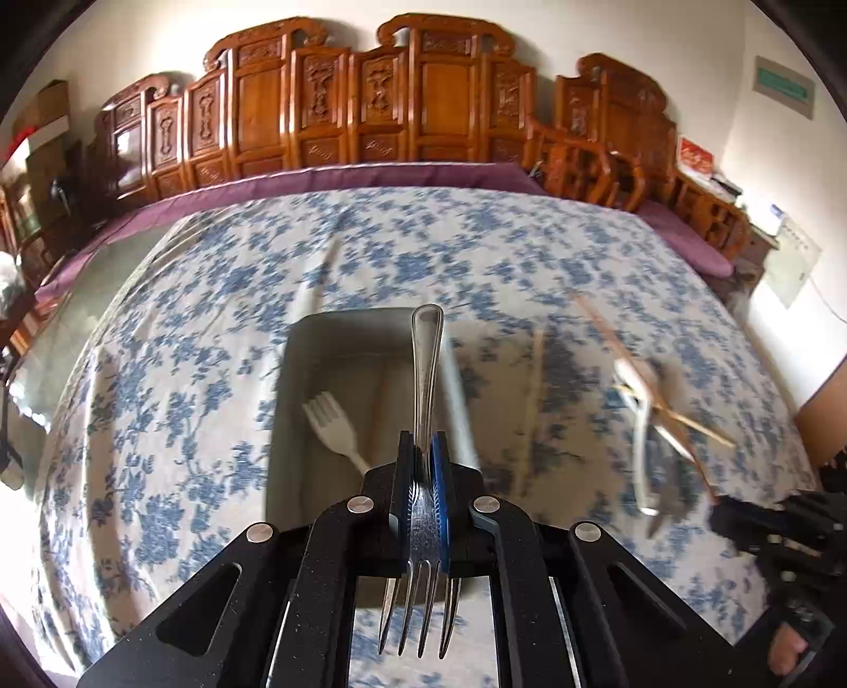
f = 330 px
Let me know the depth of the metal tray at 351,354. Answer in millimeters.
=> 283 mm.
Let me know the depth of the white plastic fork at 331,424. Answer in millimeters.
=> 230 mm.
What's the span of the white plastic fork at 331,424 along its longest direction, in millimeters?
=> 62 mm.
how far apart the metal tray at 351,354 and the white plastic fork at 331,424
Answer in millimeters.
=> 74 mm.
